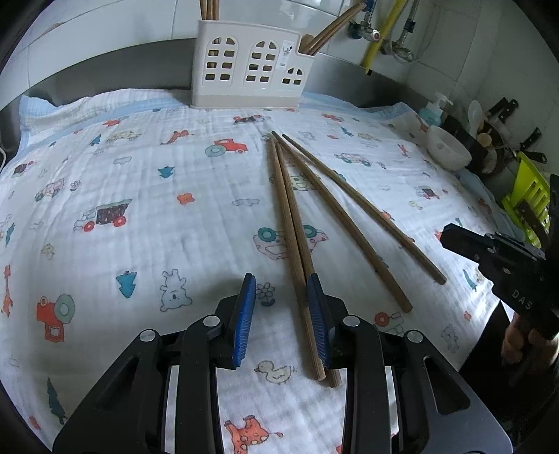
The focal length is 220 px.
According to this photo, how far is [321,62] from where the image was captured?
36.1 cm

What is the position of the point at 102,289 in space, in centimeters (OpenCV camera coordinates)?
(-11.4, 4.0, 9.7)

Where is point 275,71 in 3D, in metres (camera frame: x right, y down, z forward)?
(-0.010, -0.236, 0.269)

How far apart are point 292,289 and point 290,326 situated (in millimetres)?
24

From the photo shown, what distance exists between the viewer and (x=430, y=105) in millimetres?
394

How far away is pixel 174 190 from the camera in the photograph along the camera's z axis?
6.34 inches

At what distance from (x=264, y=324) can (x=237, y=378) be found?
0.117 feet

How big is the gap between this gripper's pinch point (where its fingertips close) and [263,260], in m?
0.019

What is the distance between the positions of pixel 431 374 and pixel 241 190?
176 mm

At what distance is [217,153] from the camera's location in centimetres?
20.5

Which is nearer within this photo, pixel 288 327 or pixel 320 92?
pixel 288 327

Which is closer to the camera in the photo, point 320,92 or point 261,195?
point 261,195

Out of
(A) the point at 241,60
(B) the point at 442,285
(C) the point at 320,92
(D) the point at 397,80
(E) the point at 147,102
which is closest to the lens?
(B) the point at 442,285

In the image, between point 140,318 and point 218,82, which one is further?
point 218,82

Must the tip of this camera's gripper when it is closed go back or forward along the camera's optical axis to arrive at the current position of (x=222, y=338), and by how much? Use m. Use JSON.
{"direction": "back", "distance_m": 0.061}

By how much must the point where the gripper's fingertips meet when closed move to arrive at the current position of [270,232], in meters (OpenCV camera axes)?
(-0.008, -0.030, 0.026)

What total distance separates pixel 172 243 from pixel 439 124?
0.627 metres

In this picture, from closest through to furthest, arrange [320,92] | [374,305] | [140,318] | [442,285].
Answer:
[140,318] < [374,305] < [442,285] < [320,92]

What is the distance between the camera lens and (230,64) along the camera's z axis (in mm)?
236

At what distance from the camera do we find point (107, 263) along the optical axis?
0.108m

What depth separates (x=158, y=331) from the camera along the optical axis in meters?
0.095

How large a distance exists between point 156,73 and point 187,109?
0.118 metres

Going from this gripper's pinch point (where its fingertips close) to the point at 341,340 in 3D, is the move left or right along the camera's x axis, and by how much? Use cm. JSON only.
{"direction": "right", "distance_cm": 2.2}

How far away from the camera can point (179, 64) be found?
26.6 cm

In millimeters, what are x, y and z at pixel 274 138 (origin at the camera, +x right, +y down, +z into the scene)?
(-9, -103, 242)

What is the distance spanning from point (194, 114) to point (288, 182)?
0.189 meters

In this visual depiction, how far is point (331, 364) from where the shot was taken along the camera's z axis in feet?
0.200
